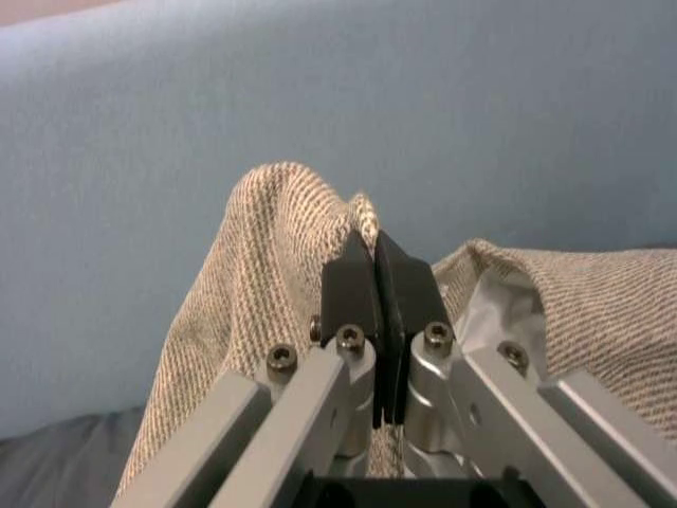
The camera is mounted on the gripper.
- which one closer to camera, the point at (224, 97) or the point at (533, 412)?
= point at (533, 412)
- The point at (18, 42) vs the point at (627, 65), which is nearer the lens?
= point at (18, 42)
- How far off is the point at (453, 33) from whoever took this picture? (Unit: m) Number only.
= 0.412
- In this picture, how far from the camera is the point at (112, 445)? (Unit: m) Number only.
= 0.424
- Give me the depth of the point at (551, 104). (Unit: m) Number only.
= 0.458
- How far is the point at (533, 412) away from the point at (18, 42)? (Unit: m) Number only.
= 0.517
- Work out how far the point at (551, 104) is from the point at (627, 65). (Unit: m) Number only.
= 0.112
